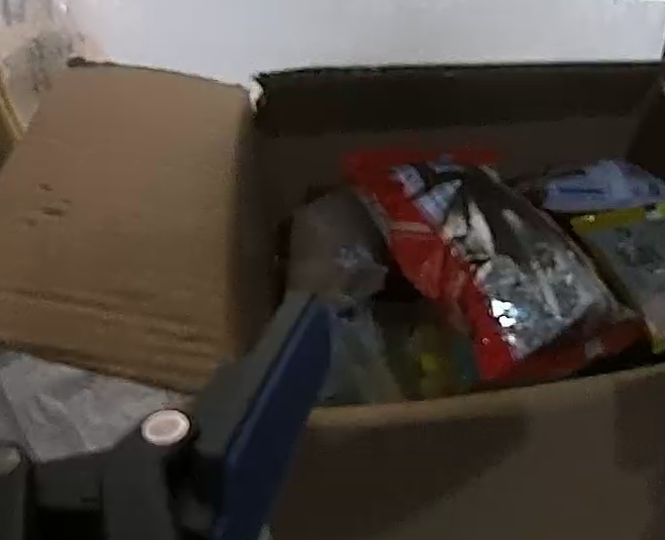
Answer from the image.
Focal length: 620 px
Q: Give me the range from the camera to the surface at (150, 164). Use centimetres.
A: Depth: 28 centimetres.
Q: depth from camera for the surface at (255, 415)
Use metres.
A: It's roughly 0.09 metres from the lens.
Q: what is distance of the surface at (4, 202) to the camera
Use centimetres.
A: 24 centimetres or so.
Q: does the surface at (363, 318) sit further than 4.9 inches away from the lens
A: yes
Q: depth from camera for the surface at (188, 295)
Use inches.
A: I'd say 9 inches.
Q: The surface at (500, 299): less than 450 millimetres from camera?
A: yes
